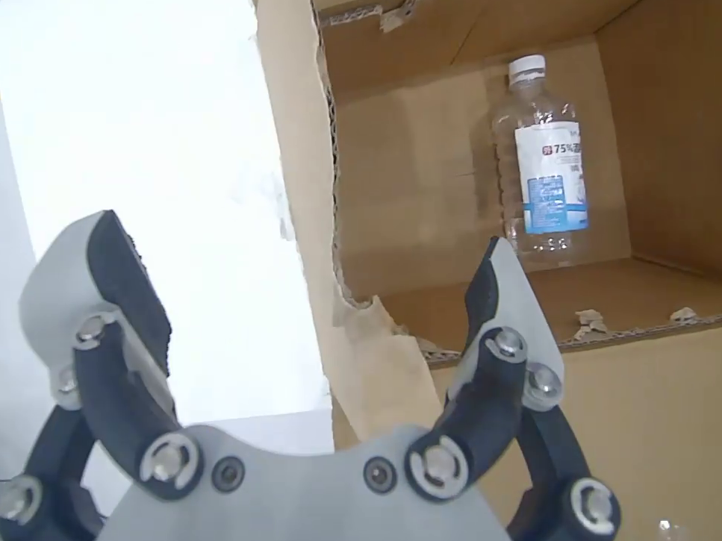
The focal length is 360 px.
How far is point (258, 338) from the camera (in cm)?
41.7
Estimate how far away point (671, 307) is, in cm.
22.1
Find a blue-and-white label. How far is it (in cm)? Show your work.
Location: (548, 149)
Edge pixels: (546, 123), (558, 231)
Span in the image = √((558 − 546)² + (231 − 123)²) = 109 px
Physical span ≈ 9.2 cm
Depth = focal length × physical span / span in the image = 360 × 9.2 / 109 = 30.4 cm
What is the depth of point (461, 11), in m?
0.242
